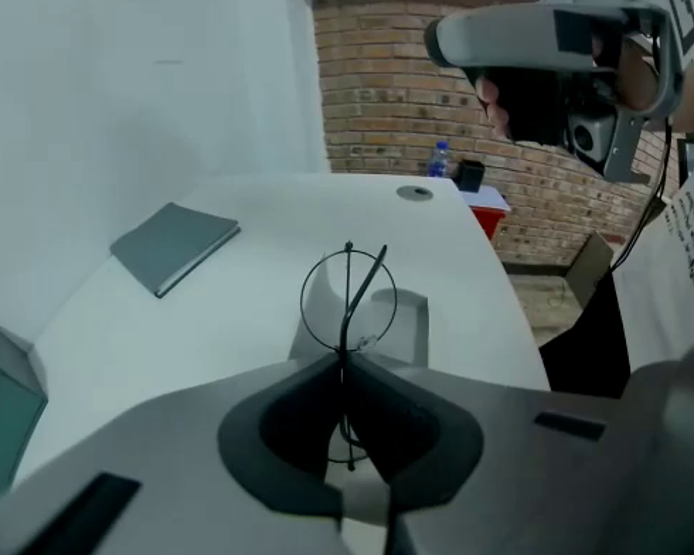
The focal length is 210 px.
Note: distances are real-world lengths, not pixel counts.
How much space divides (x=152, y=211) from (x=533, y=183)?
4.976ft

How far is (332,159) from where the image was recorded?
0.928m

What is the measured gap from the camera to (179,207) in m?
0.346

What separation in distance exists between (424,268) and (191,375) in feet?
0.853

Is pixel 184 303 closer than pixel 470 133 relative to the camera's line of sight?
Yes

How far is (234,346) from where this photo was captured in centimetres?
18.3

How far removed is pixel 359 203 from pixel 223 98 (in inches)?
22.14

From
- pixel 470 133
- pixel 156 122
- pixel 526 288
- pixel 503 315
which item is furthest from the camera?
pixel 526 288

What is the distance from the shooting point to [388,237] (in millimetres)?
281

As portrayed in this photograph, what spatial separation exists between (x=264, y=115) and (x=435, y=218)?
746 millimetres

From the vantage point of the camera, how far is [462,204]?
33.5 centimetres

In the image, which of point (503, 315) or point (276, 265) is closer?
point (503, 315)

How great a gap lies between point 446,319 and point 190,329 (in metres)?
0.255

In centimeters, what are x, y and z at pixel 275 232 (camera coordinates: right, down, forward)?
(-10.6, -6.5, 30.1)

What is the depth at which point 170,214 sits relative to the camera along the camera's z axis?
0.330m

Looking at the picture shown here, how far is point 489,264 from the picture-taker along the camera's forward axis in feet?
0.773

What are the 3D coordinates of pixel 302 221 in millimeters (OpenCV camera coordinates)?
(-70, -87, 320)

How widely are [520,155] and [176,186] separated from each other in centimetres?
136.0

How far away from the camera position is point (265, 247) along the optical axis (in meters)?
0.279

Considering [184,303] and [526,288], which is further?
[526,288]

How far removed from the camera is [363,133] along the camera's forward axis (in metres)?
0.836

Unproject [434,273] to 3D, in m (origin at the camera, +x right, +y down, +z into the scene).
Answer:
(0.098, -0.003, 0.232)

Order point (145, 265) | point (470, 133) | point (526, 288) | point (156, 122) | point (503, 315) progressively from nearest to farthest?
point (503, 315)
point (145, 265)
point (156, 122)
point (470, 133)
point (526, 288)
